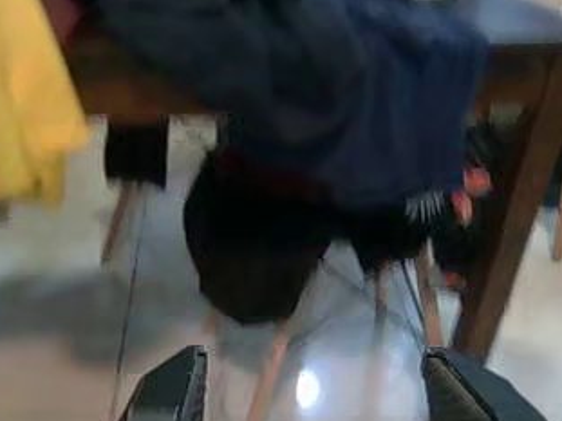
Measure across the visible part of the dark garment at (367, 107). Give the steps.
Physical span: about 18.1 cm
Opposite edges: (325, 186), (425, 2)
Span in pixels = sqrt((425 - 325)^2 + (186 - 2)^2) = 209 px
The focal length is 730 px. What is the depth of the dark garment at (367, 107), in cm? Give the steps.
Distance = focal length * physical span / span in pixels = 730 * 18.1 / 209 = 63.2 cm
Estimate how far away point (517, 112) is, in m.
0.717
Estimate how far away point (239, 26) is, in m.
0.539
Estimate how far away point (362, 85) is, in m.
0.585
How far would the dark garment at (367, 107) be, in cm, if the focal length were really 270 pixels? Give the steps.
Distance = focal length * physical span / span in pixels = 270 * 18.1 / 209 = 23.4 cm
